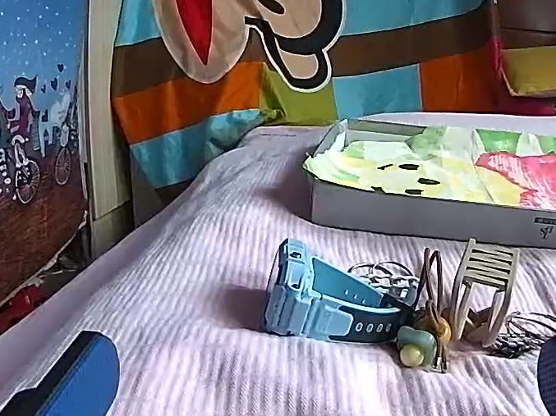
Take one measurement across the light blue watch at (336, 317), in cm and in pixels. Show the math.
True size ≈ 6.5 cm
Endpoints: (268, 279), (384, 344)
Size in pixels = √((384 - 268)² + (344 - 279)²) = 133 px
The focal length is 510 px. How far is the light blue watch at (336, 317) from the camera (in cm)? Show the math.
Depth = focal length × true size / size in pixels = 510 × 6.5 / 133 = 24.9 cm
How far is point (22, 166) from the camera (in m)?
0.903
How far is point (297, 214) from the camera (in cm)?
39.3
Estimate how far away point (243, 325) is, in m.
0.241
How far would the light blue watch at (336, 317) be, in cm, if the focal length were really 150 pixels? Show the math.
Depth = focal length × true size / size in pixels = 150 × 6.5 / 133 = 7.3 cm
